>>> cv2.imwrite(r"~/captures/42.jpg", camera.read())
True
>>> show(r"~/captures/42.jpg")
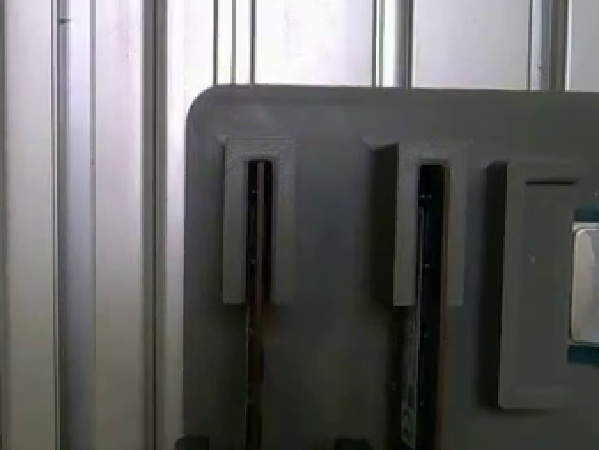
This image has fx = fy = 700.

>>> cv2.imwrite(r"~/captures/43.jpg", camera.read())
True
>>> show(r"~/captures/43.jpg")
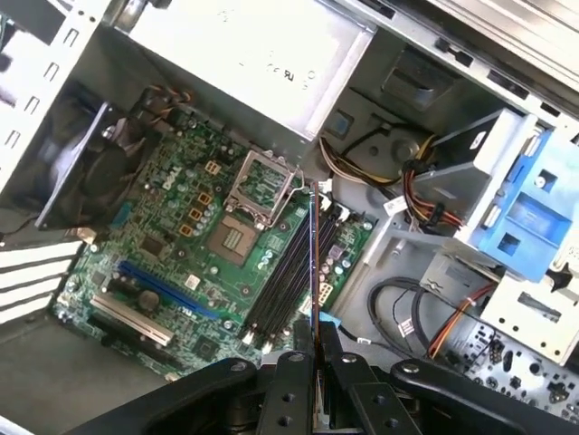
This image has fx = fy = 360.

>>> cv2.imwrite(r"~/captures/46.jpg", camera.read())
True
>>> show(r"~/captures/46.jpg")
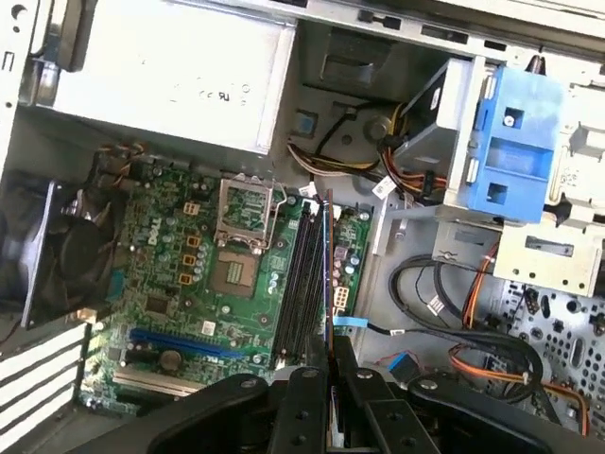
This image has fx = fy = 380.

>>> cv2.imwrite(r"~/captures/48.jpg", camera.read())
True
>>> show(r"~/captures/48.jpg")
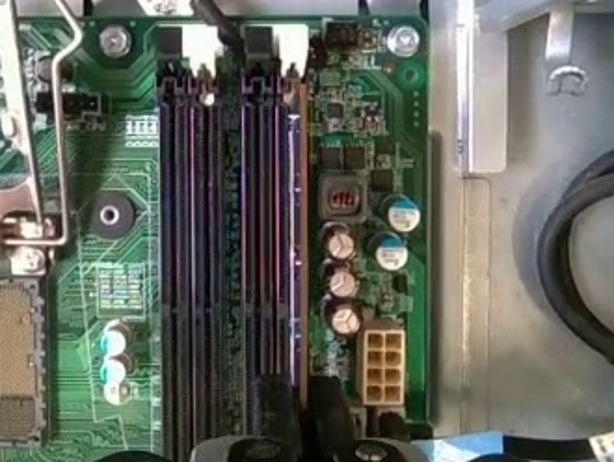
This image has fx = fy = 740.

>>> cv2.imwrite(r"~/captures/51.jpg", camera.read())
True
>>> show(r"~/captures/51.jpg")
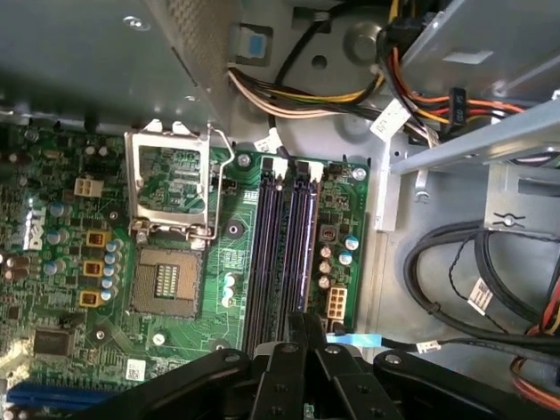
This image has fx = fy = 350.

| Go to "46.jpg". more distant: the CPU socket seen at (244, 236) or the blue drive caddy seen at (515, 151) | the CPU socket |
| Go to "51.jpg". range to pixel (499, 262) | 232 mm |
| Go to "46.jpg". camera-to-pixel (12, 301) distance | 223 mm |
